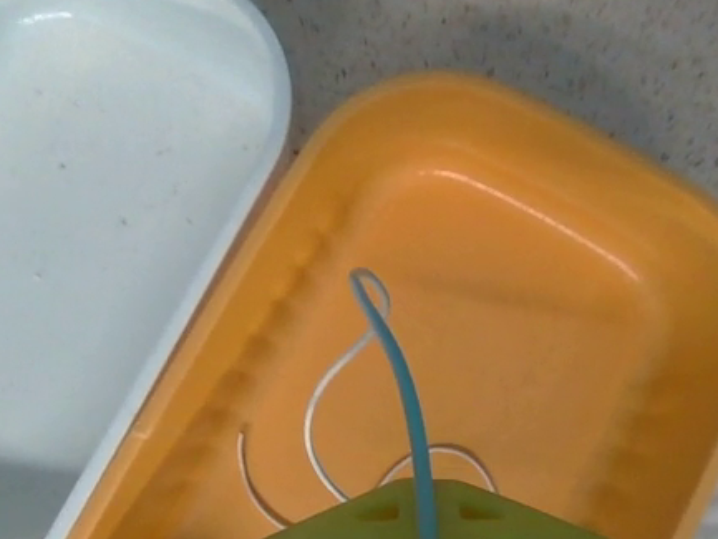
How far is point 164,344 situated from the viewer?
205 millimetres

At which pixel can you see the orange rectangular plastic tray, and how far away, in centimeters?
(586, 301), 25.8 centimeters

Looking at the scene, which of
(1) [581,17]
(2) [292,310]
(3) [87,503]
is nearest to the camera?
(3) [87,503]

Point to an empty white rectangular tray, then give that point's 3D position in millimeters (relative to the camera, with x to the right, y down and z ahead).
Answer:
(57,201), at (-124, -28, 281)

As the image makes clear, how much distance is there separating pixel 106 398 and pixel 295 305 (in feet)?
0.278

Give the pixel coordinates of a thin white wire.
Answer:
(443, 446)

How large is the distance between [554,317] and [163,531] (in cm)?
17.2

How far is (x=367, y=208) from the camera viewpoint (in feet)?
0.865

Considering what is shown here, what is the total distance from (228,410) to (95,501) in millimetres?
61

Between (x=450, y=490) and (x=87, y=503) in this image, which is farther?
(x=87, y=503)

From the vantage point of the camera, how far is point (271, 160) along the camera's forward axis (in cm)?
21.2

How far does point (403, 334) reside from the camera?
0.262m

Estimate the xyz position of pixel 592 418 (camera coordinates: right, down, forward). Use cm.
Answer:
(9.3, 6.0, 25.1)

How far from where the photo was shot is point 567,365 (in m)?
0.255

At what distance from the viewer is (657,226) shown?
220mm

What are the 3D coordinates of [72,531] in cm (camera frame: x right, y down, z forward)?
(-8.4, 7.8, 19.9)

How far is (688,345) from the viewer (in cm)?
22.6

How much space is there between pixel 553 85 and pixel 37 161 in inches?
8.74

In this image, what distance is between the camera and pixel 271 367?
0.850 ft
